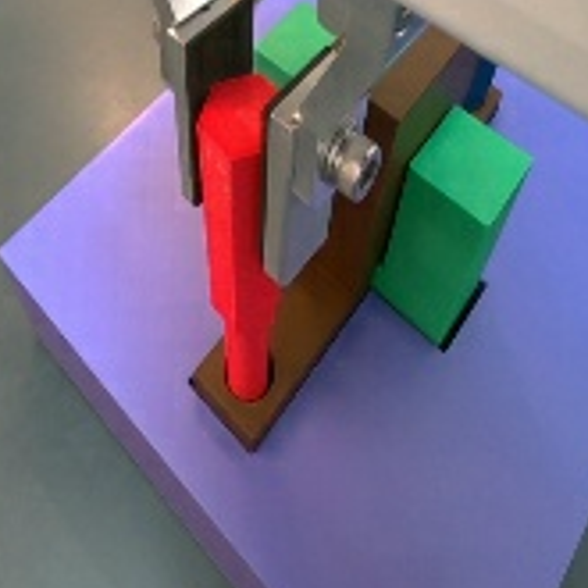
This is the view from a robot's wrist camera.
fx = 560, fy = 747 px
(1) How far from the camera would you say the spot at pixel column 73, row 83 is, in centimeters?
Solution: 35.7
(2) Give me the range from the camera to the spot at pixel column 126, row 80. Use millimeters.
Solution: 362
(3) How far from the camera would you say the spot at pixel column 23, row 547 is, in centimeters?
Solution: 23.0
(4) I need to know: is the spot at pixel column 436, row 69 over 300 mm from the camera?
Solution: No.
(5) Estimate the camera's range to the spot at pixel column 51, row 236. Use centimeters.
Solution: 23.7
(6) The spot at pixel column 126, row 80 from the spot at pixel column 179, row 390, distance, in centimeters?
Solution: 21.3
